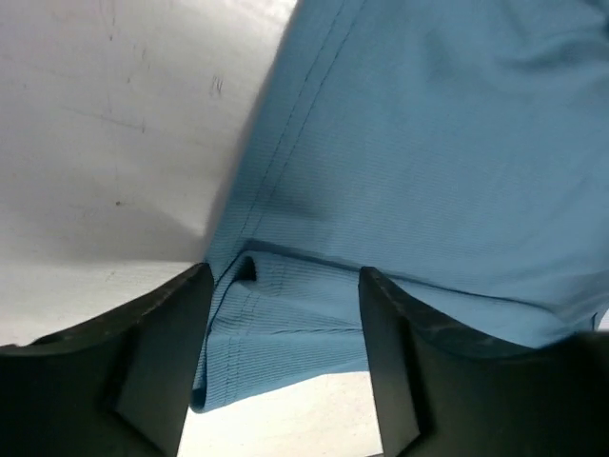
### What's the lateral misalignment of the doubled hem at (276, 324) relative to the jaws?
left 0.5 cm

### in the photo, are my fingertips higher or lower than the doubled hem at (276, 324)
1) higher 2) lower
1

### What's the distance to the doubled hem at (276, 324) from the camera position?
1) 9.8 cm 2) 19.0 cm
2

